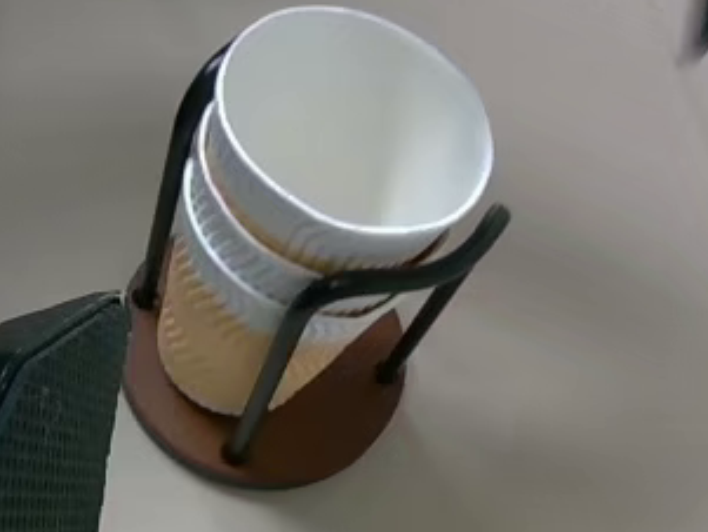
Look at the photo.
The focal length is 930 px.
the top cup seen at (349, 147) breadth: 6.8cm.
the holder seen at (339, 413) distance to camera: 31.6cm.
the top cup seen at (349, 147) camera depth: 25.6cm.
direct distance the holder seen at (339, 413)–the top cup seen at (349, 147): 10.6cm.
